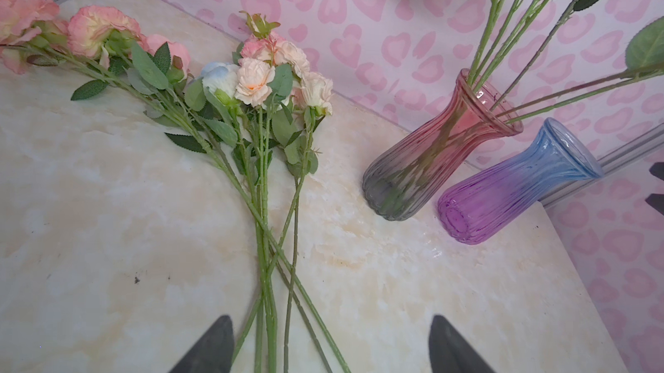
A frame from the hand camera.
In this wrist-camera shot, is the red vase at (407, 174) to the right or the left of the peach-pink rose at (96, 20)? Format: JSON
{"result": "right"}
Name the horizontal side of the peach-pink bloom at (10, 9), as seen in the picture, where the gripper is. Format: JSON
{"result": "right"}
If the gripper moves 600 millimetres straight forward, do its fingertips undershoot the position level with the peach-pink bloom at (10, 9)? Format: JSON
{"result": false}
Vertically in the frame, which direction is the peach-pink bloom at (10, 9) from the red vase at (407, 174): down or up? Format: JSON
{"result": "up"}
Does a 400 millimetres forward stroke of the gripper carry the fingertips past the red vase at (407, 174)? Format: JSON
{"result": true}
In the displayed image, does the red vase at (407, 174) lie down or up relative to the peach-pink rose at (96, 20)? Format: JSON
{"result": "down"}
